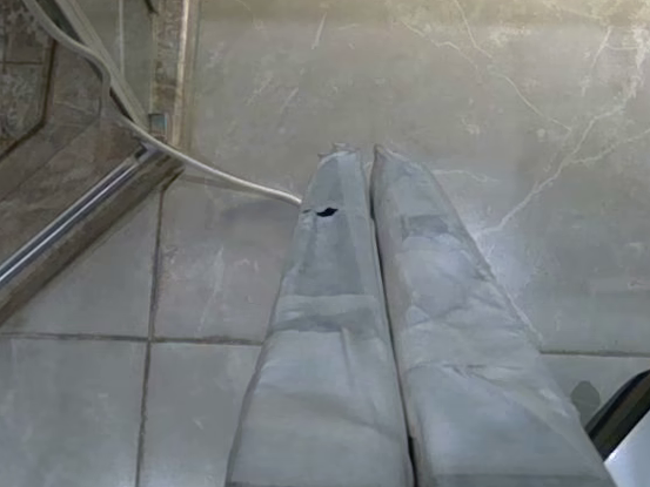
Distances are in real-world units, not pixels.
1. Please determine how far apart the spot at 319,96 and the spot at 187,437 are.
13 inches
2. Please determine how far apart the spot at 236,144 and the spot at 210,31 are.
5 inches
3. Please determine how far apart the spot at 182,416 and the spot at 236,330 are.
3 inches
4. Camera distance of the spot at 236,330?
26 inches
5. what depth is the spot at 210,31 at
29 inches
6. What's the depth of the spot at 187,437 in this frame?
25 inches
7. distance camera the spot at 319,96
28 inches
